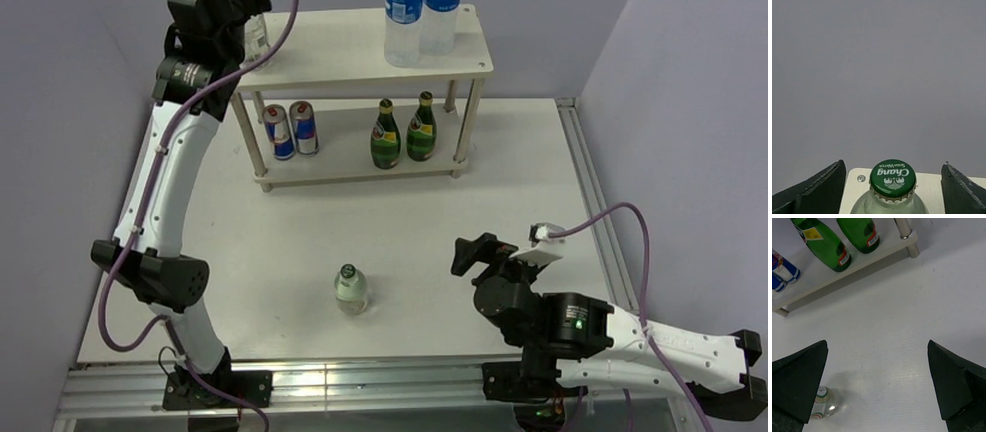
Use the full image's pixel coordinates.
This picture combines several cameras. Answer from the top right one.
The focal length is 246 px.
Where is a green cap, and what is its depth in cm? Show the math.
Pixel: (893, 178)
Opposite edges: (869, 179), (915, 179)
Size in the image = 915 - 869 = 46 px
Actual size ≈ 2.6 cm
Distance from the camera = focal length * actual size / size in the image = 246 * 2.6 / 46 = 13.9 cm
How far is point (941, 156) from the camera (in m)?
0.496
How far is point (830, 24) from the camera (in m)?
0.347
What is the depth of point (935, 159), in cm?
50.2
